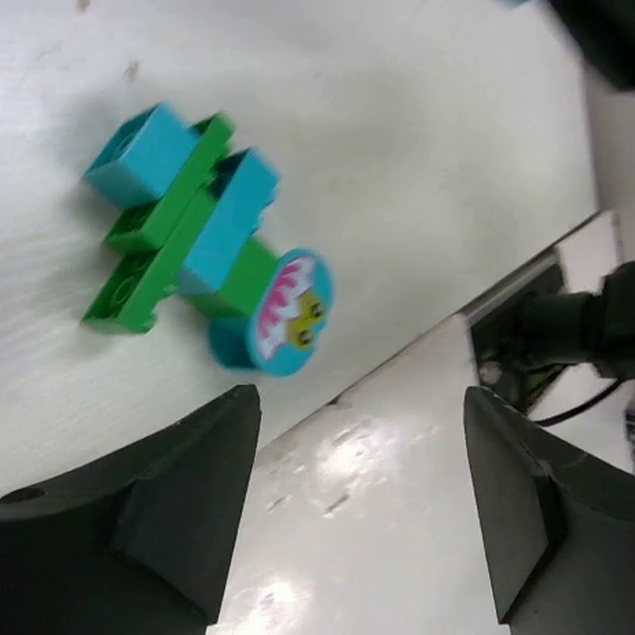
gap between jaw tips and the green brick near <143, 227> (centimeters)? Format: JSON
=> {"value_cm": 11.0}
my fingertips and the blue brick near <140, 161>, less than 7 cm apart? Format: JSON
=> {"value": false}
